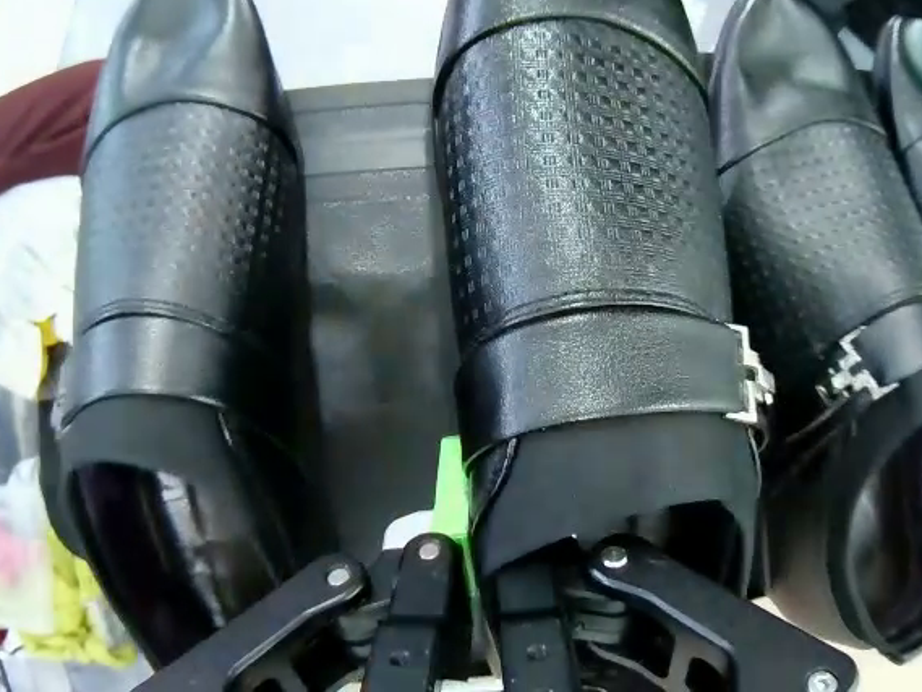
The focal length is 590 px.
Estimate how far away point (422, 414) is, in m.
0.219
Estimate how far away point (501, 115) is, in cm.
12.1
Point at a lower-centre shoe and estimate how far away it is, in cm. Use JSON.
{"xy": [601, 399], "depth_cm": 10.0}
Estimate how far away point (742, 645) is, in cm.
7.3
